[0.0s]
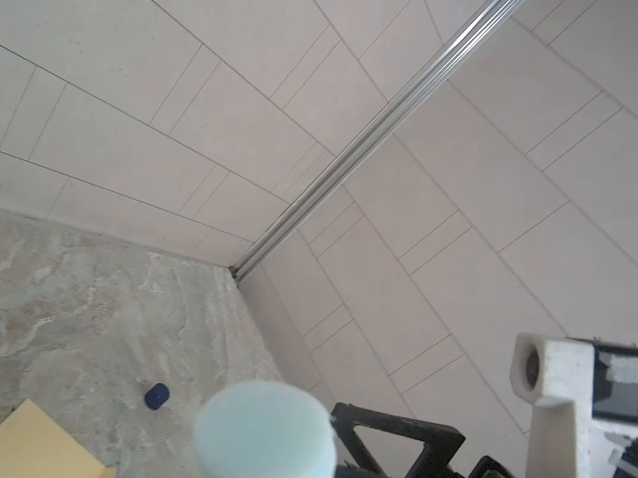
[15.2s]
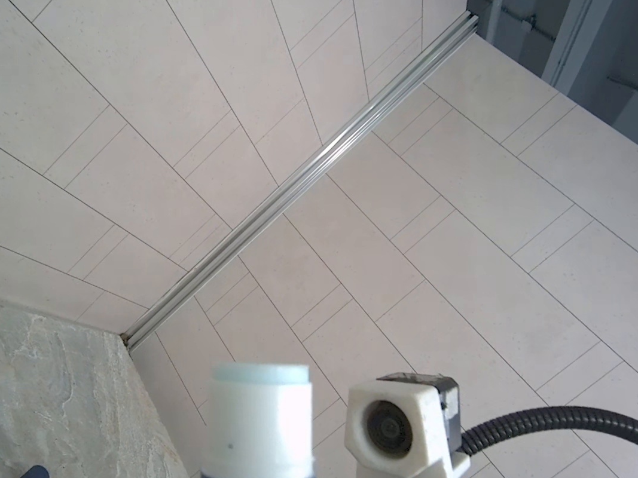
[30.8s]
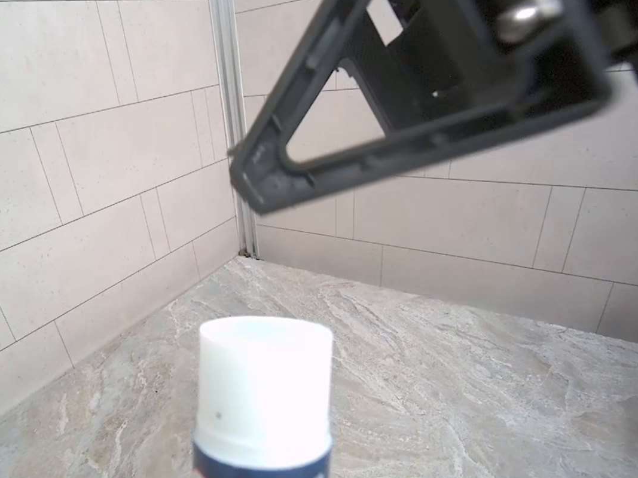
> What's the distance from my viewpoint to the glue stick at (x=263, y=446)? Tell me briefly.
About 0.054 m from the camera.
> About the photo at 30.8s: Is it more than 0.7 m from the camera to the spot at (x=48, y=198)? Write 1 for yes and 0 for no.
0
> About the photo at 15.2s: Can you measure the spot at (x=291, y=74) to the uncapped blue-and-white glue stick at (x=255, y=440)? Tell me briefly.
About 0.703 m apart.
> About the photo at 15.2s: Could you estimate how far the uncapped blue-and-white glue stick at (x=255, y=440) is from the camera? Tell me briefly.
0.074 m.
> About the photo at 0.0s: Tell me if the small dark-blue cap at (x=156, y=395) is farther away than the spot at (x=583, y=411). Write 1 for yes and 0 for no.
1
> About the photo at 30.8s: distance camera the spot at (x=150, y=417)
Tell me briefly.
Roughly 0.466 m.
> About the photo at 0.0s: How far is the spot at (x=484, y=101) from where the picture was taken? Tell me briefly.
Its depth is about 0.795 m.
